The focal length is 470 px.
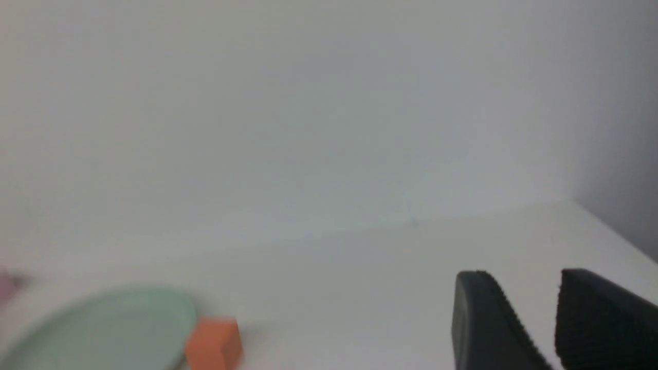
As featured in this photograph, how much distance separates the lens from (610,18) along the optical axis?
525 mm

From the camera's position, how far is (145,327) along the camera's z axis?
486mm

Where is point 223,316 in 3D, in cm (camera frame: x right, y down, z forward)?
(-12.0, 12.9, 48.8)

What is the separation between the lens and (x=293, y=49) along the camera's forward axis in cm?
52.1

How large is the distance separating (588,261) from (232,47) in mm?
448

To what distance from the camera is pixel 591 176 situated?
1.986 feet

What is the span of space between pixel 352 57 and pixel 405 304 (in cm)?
27.6

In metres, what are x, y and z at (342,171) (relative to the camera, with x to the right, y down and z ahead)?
(0.005, -0.027, 0.584)

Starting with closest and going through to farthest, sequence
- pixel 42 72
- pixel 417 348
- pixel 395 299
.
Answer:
pixel 417 348
pixel 395 299
pixel 42 72

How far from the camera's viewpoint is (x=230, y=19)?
0.505 m

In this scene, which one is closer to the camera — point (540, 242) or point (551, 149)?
point (540, 242)

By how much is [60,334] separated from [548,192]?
59.7 cm

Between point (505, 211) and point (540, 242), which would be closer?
point (540, 242)

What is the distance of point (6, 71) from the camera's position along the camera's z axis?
516 millimetres

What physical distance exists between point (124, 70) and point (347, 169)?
279 millimetres

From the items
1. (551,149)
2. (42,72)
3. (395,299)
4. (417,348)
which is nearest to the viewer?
(417,348)

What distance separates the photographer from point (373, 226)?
0.618 metres

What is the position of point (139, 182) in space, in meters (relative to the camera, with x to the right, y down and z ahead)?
(-0.244, -0.014, 0.574)

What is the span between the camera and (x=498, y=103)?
1.835 ft

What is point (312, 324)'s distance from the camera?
45.9 cm

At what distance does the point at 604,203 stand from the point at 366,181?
1.049 feet

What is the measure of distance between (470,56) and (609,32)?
16.0 centimetres
